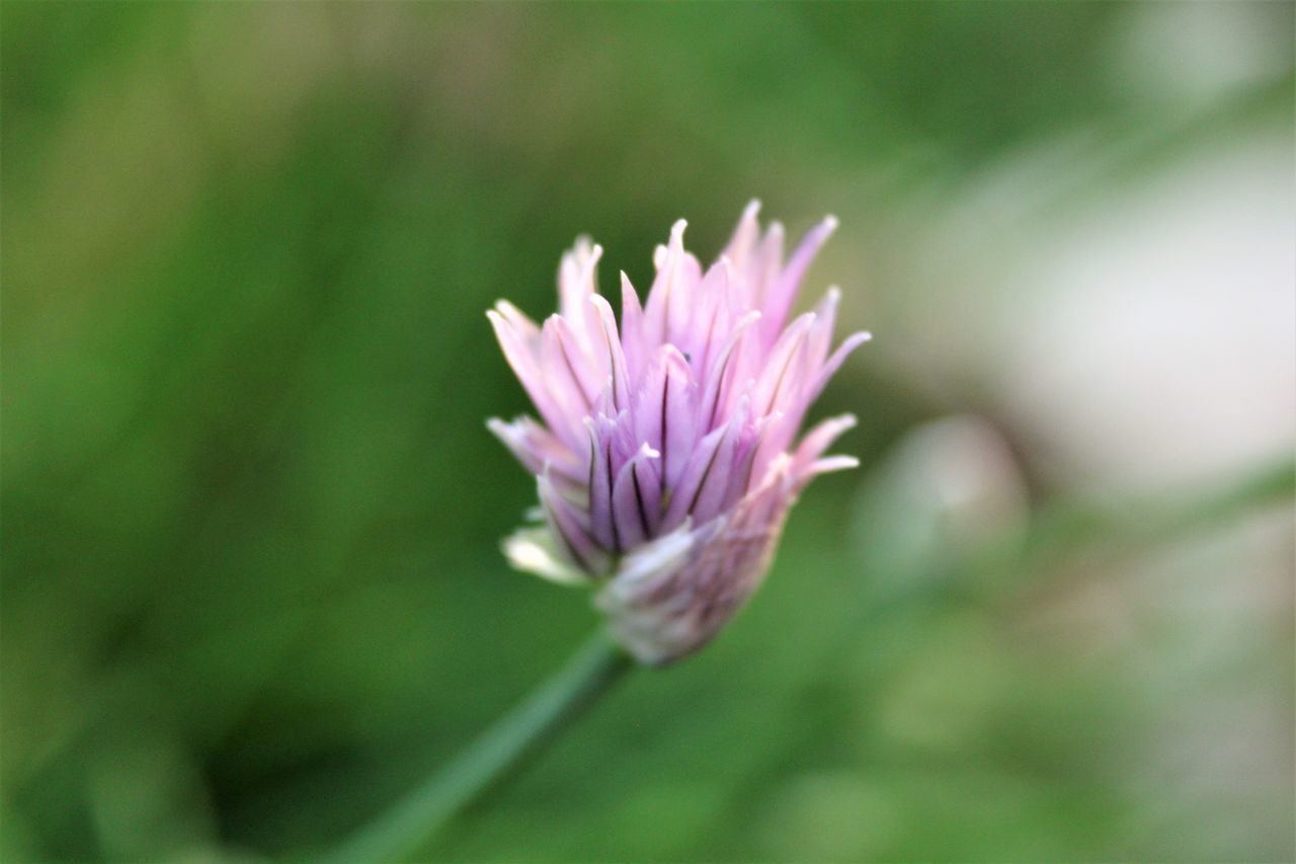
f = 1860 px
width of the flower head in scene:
21 mm
